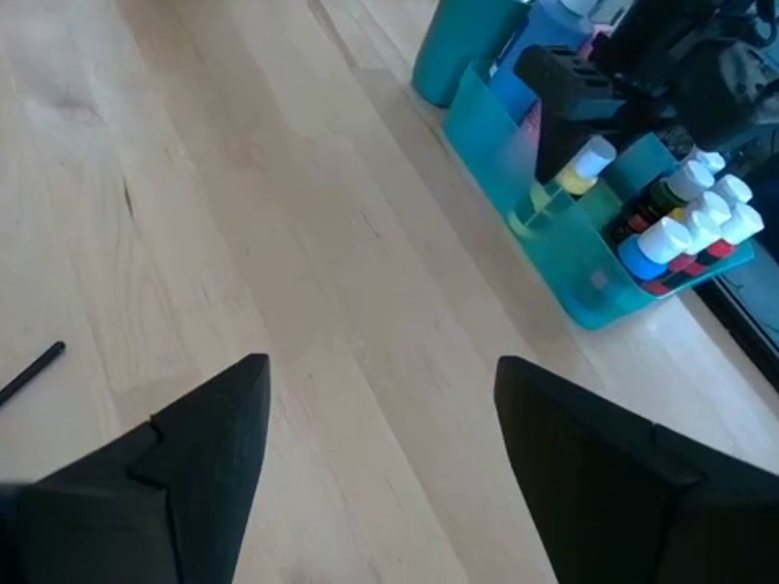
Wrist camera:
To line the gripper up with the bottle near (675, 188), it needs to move 10.5 in right.
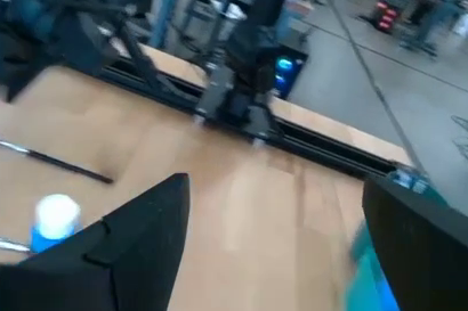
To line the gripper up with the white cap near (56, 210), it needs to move 5.9 in left.
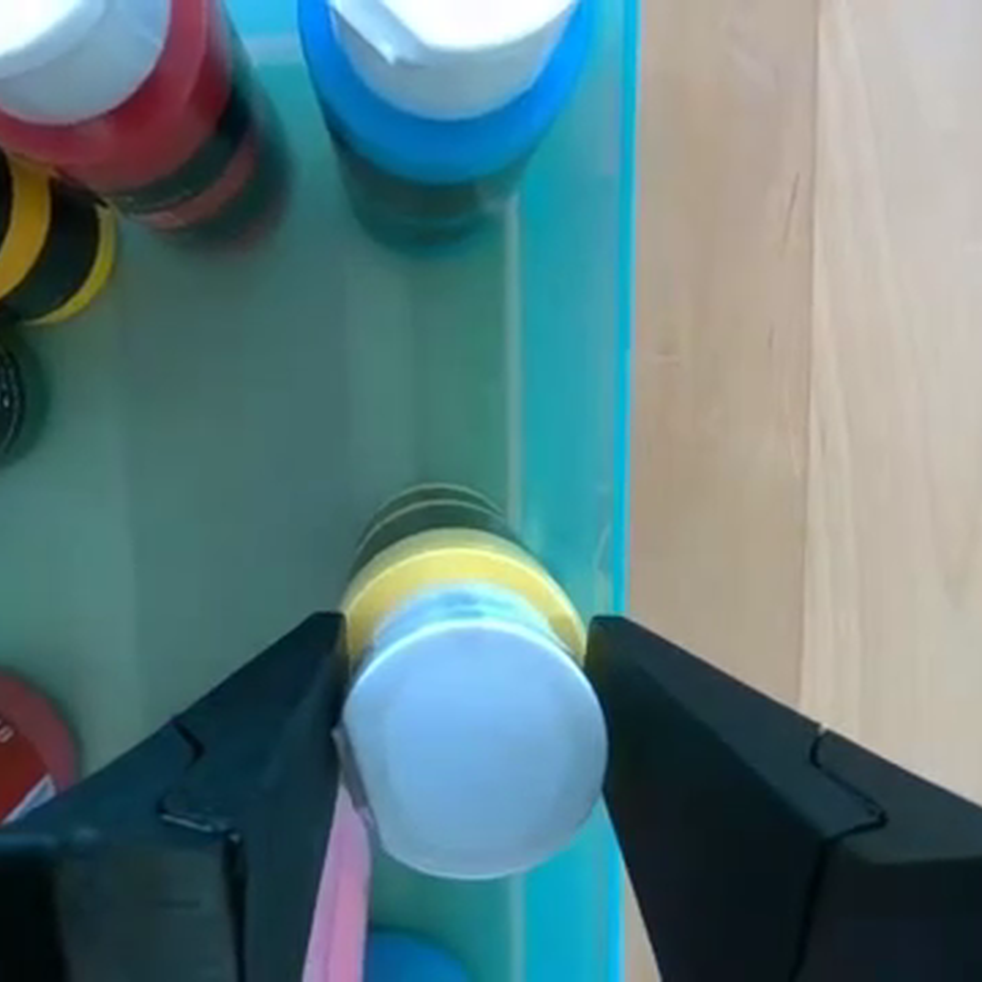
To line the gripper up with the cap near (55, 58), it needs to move 1.6 in left.
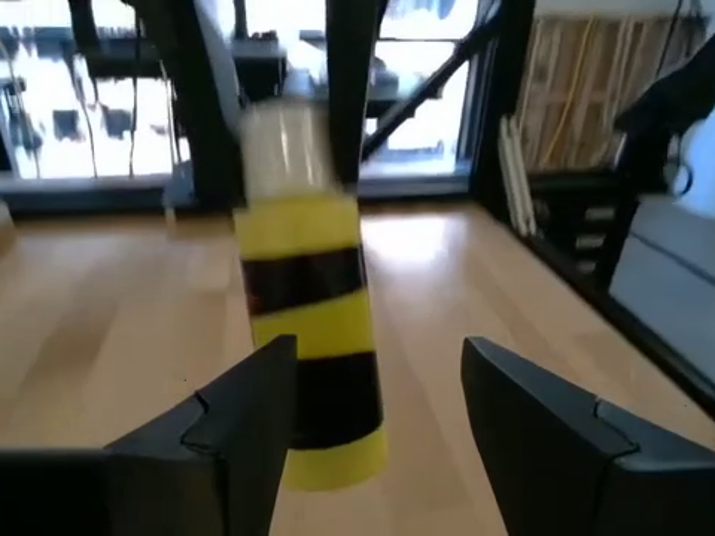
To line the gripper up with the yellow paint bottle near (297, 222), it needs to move 0.7 in left.
